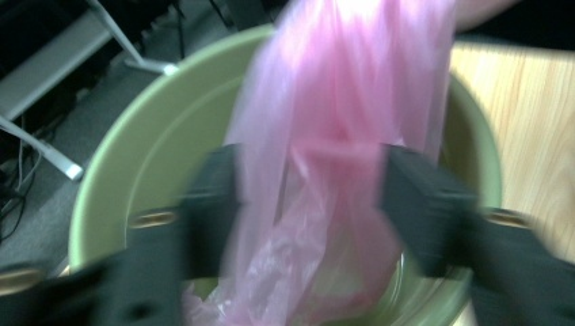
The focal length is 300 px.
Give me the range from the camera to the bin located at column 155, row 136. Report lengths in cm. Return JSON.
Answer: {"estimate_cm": 21.5}
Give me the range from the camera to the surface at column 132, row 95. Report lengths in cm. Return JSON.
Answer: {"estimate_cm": 173.4}
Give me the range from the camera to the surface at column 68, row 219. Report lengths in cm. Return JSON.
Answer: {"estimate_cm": 131.7}
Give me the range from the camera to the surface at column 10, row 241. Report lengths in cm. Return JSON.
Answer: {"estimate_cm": 132.5}
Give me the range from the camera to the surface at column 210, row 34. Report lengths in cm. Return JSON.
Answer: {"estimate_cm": 187.8}
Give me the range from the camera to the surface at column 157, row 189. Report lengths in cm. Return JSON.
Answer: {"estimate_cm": 21.8}
